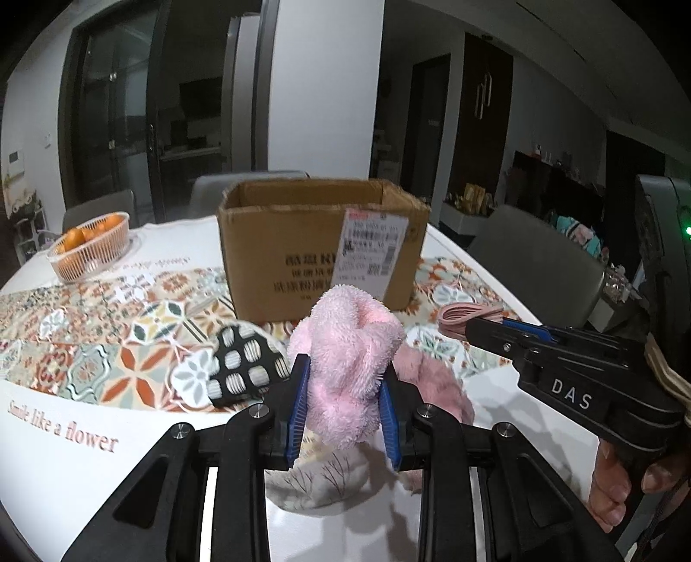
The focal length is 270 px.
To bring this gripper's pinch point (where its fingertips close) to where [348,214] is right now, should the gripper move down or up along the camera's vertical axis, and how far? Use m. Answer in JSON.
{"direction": "up", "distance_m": 0.116}

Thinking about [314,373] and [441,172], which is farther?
[441,172]

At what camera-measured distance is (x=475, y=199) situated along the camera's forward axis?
85.69 inches

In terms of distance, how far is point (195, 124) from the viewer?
263.1 cm

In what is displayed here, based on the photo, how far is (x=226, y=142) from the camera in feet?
4.54

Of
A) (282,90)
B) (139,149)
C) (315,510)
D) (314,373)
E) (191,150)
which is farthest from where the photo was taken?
(191,150)

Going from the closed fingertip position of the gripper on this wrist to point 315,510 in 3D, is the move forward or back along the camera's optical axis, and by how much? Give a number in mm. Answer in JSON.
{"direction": "forward", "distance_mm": 25}

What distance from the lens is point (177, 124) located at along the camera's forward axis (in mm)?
2539

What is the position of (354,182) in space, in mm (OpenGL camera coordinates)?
(19, 172, -386)

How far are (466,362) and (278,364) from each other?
0.22 m

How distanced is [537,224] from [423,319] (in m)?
0.38

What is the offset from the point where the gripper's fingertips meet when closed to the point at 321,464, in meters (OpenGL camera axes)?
(-0.015, -0.088, -0.032)

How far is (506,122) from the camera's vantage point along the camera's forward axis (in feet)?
6.52

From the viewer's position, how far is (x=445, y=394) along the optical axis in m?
0.14

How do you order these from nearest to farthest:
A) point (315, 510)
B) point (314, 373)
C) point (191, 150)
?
point (314, 373) → point (315, 510) → point (191, 150)

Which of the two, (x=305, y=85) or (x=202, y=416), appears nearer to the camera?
(x=202, y=416)

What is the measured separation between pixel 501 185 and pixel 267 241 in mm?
3054

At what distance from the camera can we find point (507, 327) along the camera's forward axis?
144mm

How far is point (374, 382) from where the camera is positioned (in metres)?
0.10

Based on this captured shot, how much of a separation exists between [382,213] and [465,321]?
0.15m

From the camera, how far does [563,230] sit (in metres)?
0.96

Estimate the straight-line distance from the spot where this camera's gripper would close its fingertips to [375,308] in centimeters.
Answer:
3.8

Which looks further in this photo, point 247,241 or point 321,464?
point 247,241

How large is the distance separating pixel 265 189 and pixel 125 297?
0.30m

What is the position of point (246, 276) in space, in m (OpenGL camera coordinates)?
(-0.105, 0.019, -0.280)

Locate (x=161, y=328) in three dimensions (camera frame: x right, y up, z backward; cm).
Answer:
(-24.7, -4.7, -30.0)

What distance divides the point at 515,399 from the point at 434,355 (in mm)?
118
